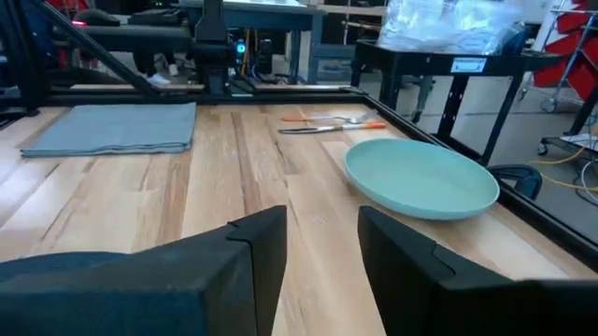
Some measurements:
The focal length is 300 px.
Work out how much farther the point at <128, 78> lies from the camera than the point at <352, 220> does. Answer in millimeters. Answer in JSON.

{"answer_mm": 338}

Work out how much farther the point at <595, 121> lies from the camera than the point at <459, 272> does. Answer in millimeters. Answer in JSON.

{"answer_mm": 3332}

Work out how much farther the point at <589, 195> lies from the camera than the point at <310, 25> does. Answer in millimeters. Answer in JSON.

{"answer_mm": 1217}

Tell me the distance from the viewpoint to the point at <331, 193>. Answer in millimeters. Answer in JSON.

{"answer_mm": 391}

